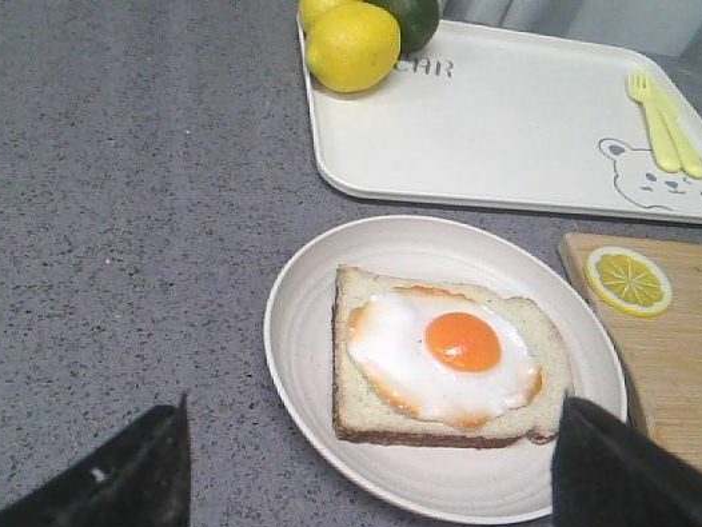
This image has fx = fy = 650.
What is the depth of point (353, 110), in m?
0.524
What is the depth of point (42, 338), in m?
0.328
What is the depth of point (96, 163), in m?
0.421
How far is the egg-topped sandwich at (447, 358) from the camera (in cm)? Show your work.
Actual span: about 13.4 cm
Edge pixels: (334, 354), (570, 364)
Span in the image = sqrt((570 - 334)^2 + (364 - 354)^2) = 236 px
Distance = focal length * actual span / span in the image = 650 * 13.4 / 236 = 36.9 cm
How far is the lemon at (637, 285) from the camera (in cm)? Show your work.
Actual span: about 6.0 cm
Edge pixels: (586, 259), (671, 302)
Span in the image = sqrt((671 - 586)^2 + (302 - 259)^2) = 95 px
Distance = focal length * actual span / span in the image = 650 * 6.0 / 95 = 41.1 cm
